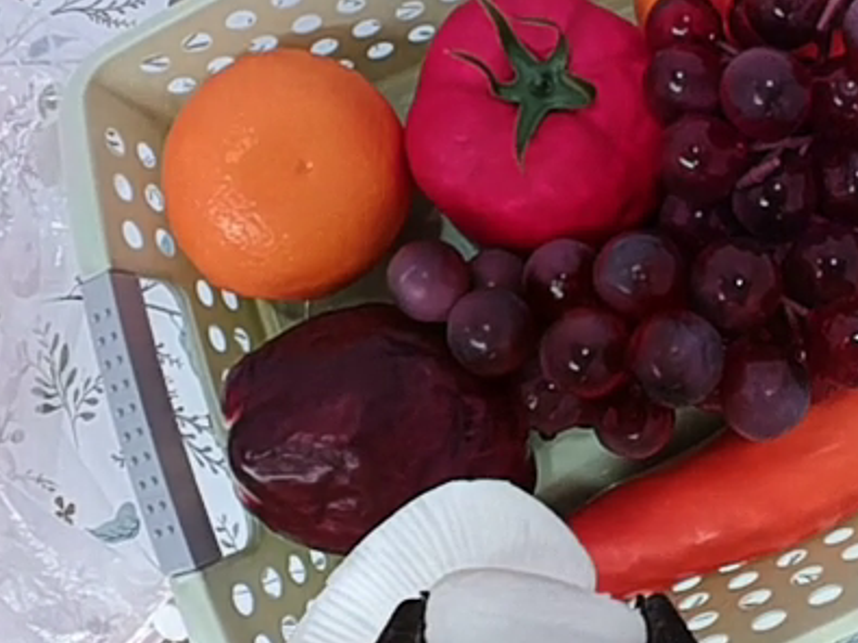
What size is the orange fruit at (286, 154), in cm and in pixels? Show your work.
Actual size ≈ 6.8 cm
Edge pixels: (286, 51), (286, 298)
Size in pixels = 298 − 51 = 247 px
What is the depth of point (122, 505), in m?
0.24
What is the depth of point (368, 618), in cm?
10.3
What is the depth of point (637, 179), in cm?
18.2
